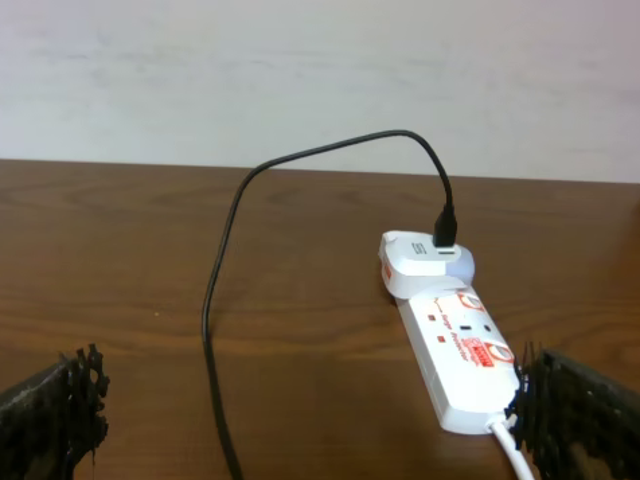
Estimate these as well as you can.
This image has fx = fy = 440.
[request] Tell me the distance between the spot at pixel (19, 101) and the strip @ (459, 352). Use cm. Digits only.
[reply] 59.6
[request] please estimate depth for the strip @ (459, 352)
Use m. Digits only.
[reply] 0.292
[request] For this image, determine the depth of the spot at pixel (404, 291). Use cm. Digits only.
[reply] 35.4
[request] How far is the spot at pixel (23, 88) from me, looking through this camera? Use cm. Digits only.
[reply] 53.2
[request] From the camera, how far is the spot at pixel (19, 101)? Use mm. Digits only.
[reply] 540
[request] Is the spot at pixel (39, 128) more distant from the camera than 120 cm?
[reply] no
